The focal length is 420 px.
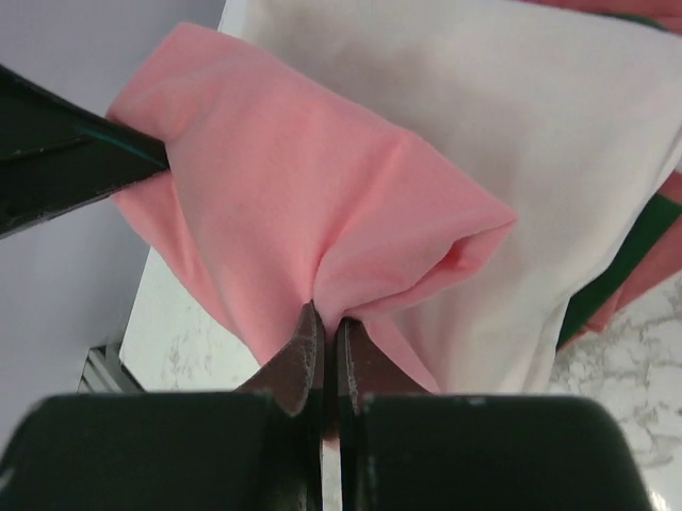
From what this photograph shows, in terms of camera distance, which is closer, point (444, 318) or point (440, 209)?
point (440, 209)

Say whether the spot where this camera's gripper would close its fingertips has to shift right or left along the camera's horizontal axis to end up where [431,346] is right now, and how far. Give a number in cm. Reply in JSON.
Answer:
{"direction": "right", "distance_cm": 5.1}

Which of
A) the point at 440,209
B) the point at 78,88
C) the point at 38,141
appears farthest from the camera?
the point at 78,88

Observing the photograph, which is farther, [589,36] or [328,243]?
[589,36]

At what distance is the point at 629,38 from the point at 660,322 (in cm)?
13.8

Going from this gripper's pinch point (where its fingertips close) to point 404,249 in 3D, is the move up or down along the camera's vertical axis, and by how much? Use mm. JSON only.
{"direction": "up", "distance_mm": 23}

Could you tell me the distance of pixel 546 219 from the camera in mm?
189

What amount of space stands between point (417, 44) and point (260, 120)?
99 millimetres

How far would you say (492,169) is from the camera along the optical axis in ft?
0.63

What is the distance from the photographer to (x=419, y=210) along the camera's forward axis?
0.451 feet

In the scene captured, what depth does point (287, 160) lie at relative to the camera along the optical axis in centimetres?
15.7

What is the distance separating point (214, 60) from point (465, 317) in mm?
170

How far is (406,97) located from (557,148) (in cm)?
7.8

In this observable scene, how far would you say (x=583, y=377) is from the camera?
0.758 feet

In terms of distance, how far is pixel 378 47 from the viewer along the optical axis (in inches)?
8.69

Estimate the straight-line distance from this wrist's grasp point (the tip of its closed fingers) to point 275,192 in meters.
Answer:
0.05

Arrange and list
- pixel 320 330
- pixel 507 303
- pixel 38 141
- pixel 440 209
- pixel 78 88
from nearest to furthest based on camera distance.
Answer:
pixel 320 330
pixel 440 209
pixel 38 141
pixel 507 303
pixel 78 88

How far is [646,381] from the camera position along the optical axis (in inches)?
8.47

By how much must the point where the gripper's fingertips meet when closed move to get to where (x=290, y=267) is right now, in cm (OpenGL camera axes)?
(-1.6, 1.7, -0.5)

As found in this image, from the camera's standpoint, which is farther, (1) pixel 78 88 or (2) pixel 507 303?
(1) pixel 78 88

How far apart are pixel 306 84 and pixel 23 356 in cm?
51.3

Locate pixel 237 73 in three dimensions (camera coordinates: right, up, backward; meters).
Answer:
(-0.042, 0.075, -0.171)

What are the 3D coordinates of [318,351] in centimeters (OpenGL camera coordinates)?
(-0.5, -2.3, -10.0)

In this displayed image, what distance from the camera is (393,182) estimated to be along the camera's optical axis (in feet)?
0.46

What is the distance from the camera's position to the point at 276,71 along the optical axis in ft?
0.55

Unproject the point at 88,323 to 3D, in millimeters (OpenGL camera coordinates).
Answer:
(-318, -85, -526)

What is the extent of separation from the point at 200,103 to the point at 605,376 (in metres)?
0.25
